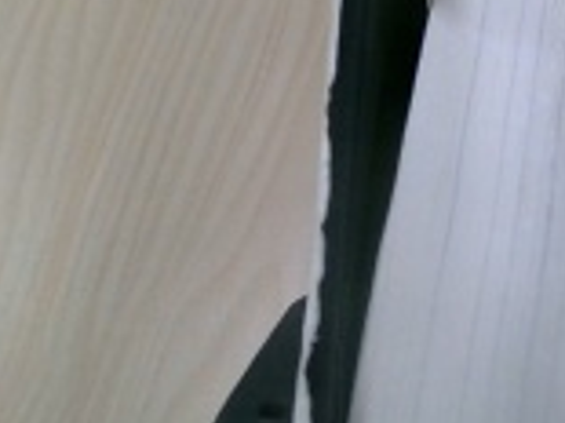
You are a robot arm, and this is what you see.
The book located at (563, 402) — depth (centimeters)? 6.7 cm, roughly.
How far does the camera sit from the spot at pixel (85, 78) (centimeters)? I'd say 35.9 cm.
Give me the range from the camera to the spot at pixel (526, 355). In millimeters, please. About 70 mm.
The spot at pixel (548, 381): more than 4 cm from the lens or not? Yes
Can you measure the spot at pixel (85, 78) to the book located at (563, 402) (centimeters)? approx 31.7 cm
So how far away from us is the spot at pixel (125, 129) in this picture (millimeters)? Looks like 343 mm.
